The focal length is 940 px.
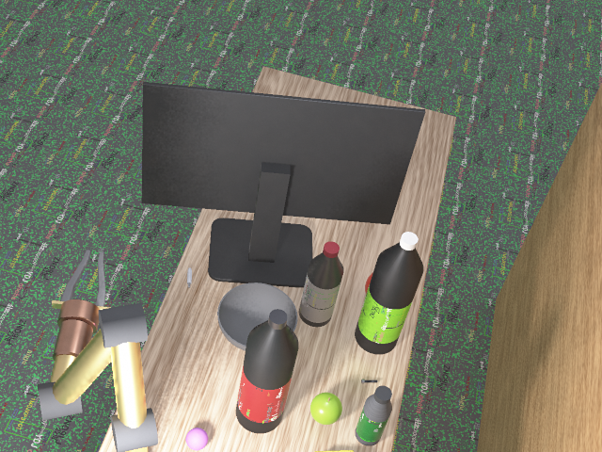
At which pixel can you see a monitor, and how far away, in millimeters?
(272, 169), 1789 millimeters

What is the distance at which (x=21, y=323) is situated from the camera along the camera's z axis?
2.60 m

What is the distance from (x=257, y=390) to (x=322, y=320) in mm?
307

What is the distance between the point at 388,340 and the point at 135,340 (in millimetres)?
596

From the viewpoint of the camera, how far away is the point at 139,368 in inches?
57.66

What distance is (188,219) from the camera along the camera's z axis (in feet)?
9.58

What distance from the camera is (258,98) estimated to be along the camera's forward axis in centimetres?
167.8

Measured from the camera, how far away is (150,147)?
69.63 inches

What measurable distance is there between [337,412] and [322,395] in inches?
1.63

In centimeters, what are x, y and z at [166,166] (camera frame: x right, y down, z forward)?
(-25.7, -11.4, 180.7)

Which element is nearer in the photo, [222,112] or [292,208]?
[222,112]

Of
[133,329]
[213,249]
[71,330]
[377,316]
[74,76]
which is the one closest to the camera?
[133,329]

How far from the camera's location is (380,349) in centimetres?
187.3

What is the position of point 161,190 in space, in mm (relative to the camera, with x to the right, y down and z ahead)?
(-275, -69, 1859)

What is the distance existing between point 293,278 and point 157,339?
1.036 ft

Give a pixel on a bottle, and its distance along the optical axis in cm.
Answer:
(374, 416), 167.2 cm

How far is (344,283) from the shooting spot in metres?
1.99

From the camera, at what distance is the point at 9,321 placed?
102.22 inches

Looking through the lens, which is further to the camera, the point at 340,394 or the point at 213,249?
the point at 213,249
